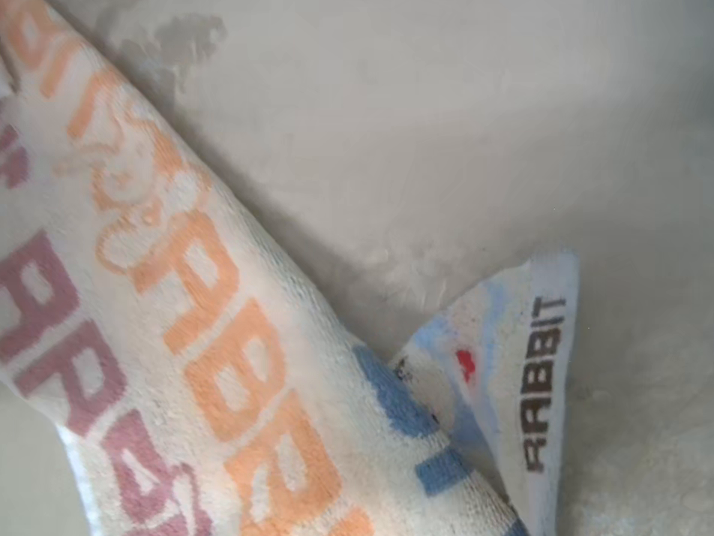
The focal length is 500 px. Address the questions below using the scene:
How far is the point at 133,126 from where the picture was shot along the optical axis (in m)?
0.242

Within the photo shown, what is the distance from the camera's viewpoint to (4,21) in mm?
290

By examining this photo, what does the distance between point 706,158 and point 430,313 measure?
0.320 ft

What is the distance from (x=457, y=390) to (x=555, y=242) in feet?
0.182

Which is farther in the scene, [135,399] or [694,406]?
[135,399]

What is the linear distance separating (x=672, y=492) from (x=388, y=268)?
0.112 m

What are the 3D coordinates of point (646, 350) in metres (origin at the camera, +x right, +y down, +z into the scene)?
(0.088, 0.023, 0.141)

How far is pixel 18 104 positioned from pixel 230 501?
0.681ft

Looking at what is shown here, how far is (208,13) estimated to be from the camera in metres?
0.243

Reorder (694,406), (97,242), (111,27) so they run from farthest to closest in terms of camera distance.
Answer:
(111,27), (97,242), (694,406)

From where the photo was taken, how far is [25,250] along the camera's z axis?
0.246m

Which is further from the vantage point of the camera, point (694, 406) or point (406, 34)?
point (406, 34)

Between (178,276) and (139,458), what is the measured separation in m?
0.070

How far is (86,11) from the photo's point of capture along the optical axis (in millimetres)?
276

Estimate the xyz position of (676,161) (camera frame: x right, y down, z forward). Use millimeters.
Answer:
(100, -31, 148)

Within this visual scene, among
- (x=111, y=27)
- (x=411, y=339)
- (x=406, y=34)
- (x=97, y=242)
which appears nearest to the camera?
(x=411, y=339)

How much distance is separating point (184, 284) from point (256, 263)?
32 millimetres

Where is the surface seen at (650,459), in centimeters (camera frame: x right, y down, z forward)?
(8.7, 5.3, 13.5)

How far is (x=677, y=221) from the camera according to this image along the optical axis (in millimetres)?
144

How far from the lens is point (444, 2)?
193 millimetres

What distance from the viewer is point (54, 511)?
8.99 inches

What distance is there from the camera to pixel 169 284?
21.3cm

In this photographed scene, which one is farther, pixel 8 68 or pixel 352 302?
pixel 8 68
